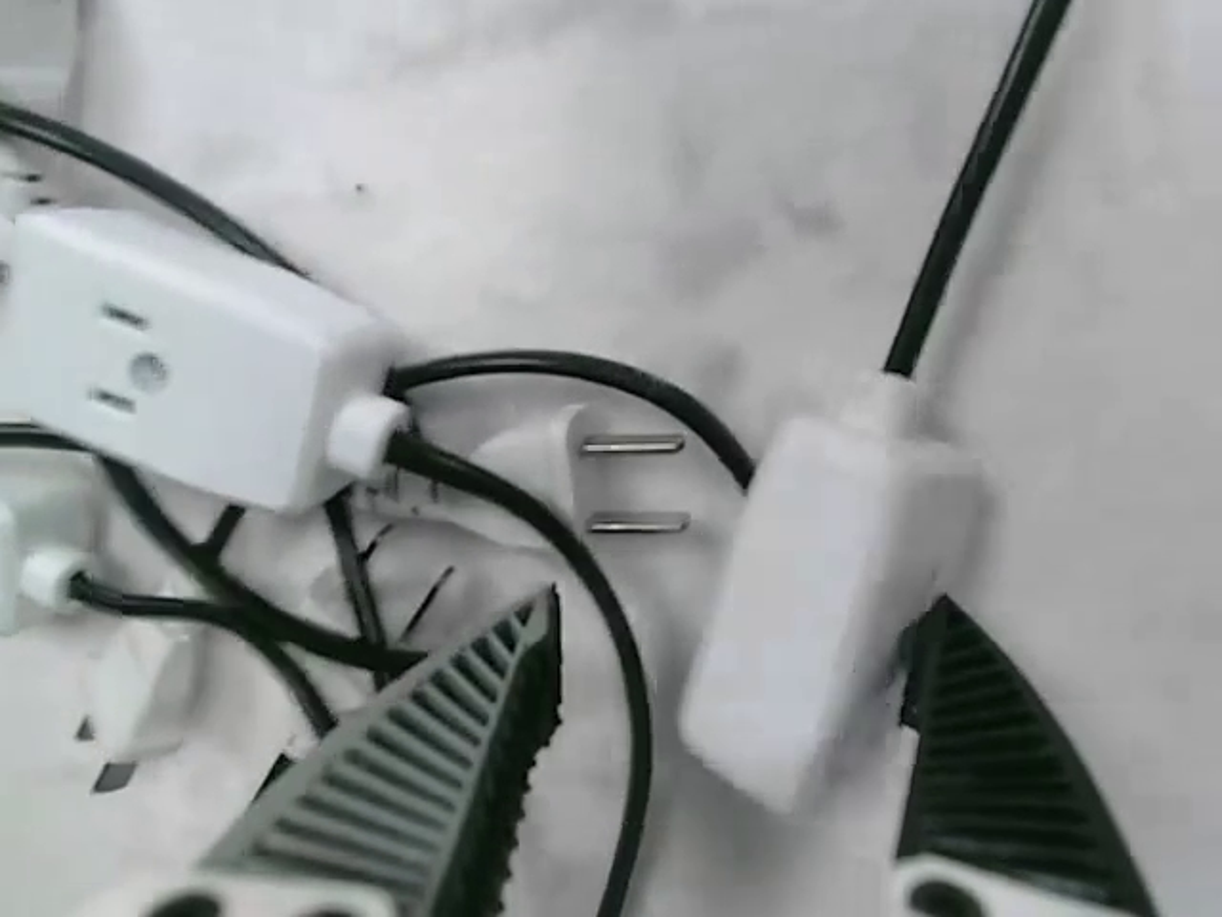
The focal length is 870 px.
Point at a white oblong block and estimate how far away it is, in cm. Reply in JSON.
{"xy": [821, 593], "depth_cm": 10.4}
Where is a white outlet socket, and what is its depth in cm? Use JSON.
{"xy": [172, 381], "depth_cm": 11.2}
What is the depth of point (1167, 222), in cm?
10.7
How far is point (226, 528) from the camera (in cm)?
14.2
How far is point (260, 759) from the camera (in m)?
0.158
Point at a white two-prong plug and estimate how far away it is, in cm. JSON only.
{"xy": [564, 476], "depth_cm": 12.8}
